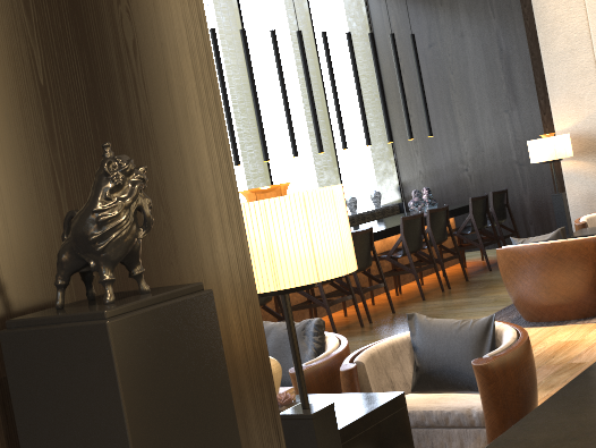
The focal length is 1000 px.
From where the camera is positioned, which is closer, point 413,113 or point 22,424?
point 22,424

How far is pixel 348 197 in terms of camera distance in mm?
13152

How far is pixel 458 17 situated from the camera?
43.2ft

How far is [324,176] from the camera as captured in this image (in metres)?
12.8

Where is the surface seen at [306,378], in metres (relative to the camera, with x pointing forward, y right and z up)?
(4.34, 0.03, -0.66)

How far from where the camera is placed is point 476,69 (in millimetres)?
13152

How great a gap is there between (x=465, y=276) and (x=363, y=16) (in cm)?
482

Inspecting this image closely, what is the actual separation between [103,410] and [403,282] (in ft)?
32.5

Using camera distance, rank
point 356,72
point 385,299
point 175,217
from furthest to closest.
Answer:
point 356,72 → point 385,299 → point 175,217

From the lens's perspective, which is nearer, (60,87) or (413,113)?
(60,87)

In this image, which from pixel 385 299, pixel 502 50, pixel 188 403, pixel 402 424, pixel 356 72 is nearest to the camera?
pixel 188 403

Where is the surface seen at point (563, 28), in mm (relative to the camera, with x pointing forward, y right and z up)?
(9446, 2445, 1802)

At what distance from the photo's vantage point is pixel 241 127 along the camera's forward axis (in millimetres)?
11235

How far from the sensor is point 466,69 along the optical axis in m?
13.2

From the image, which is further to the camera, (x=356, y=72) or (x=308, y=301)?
(x=356, y=72)

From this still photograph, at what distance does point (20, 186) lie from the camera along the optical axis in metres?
1.65

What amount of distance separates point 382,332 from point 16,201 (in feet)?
22.3

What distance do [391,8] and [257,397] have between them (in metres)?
12.1

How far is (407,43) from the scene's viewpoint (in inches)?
537

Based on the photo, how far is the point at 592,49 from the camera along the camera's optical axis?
9.33 m

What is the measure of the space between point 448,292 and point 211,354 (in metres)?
8.64

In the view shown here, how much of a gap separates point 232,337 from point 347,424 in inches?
55.3

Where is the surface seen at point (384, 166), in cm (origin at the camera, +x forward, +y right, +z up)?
(1402, 119, 80)
